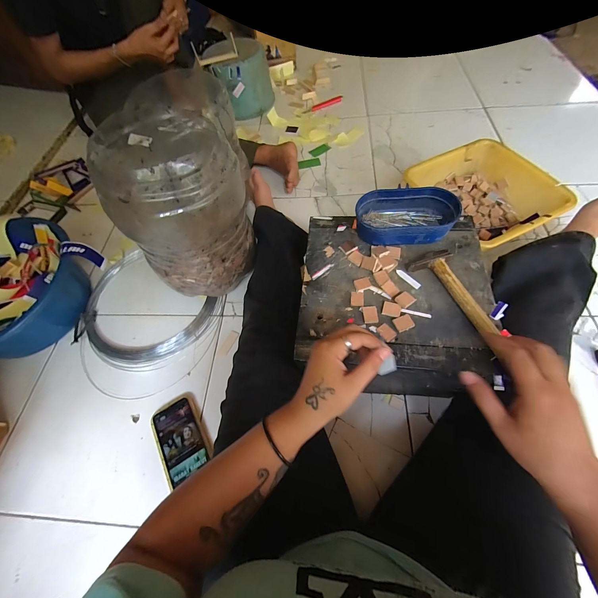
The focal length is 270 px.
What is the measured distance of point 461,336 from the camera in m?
0.362

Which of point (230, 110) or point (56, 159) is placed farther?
point (56, 159)

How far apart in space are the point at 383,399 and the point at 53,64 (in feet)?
4.236

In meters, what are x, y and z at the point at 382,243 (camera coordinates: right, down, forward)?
(0.137, -0.091, 0.440)

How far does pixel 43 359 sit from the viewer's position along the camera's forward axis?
0.614 m

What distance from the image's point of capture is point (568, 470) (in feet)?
0.713

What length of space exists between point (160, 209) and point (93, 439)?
18.76 inches

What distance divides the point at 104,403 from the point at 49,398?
5.37 inches

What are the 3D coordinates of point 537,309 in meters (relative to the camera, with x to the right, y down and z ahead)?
(0.439, 0.020, 0.492)

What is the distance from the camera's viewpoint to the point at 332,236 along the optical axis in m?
0.469

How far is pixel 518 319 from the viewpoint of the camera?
48.9cm

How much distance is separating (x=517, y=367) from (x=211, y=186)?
0.455 meters

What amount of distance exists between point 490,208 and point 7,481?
1185 mm

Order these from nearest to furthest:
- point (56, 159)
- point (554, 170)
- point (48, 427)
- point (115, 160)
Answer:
point (115, 160), point (48, 427), point (554, 170), point (56, 159)

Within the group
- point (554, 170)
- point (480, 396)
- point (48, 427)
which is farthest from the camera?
point (554, 170)

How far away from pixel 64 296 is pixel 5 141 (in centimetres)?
94.0

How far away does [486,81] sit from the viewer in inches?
40.02

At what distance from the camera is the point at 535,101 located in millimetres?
908

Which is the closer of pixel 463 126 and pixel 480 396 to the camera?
pixel 480 396

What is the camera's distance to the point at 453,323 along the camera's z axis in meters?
0.373

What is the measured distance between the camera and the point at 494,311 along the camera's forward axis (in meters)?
0.373

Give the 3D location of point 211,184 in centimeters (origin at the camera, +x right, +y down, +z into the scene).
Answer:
(-13.8, -18.0, 42.1)

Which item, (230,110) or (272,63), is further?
(272,63)
